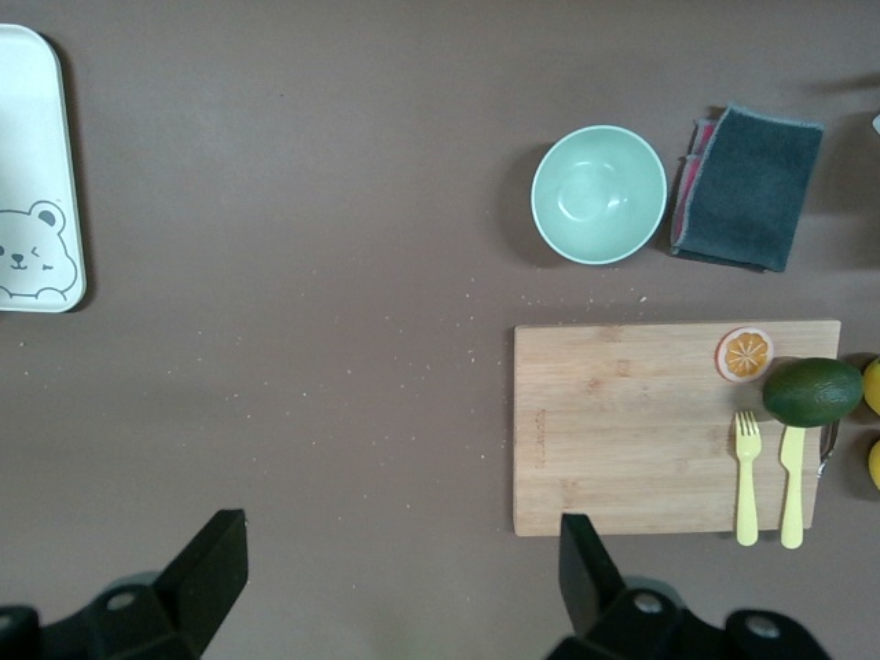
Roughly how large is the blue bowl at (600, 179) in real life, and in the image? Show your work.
Physical span ≈ 11.9 cm
Edge pixels: (598, 125), (598, 263)
Span in pixels = 263 − 125 = 138 px
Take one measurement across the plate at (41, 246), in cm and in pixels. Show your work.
Physical span ≈ 26.0 cm
Edge pixels: (42, 39), (42, 311)
Span in pixels = 311 − 39 = 272 px
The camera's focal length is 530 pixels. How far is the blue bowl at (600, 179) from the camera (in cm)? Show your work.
Depth = focal length × physical span ÷ span in pixels = 530 × 11.9 ÷ 138 = 45.7 cm
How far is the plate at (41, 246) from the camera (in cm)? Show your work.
Depth = focal length × physical span ÷ span in pixels = 530 × 26.0 ÷ 272 = 50.7 cm
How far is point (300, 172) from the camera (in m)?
0.519
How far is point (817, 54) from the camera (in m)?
0.489
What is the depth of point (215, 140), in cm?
51.3
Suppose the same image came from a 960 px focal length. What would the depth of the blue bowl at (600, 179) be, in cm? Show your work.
Depth = focal length × physical span ÷ span in pixels = 960 × 11.9 ÷ 138 = 82.8 cm
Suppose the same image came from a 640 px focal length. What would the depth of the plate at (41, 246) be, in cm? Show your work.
Depth = focal length × physical span ÷ span in pixels = 640 × 26.0 ÷ 272 = 61.2 cm
